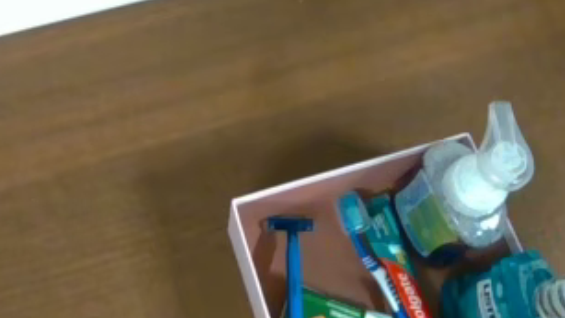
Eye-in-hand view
Input: Give me the depth of pixel [173, 138]. Give it in m.
Output: Along the camera's viewing axis, pixel [173, 138] is 0.541 m out.
Input: I want the one farther from the camera, pixel [510, 32] or pixel [115, 241].
Output: Between pixel [510, 32] and pixel [115, 241], the object deeper in the scene is pixel [510, 32].
Input: What's the depth of pixel [551, 67] in this frame? Give it in m.
Output: From where the picture was taken, pixel [551, 67] is about 0.608 m away.
Input: From the camera, how far is pixel [149, 171]? Give it in m.
Output: The distance between the camera and pixel [149, 171] comes out to 0.528 m.
Input: Could you estimate how far pixel [275, 214] is from the camera? Give it in m.
Output: Relative to the camera, pixel [275, 214] sits at a depth of 0.509 m.
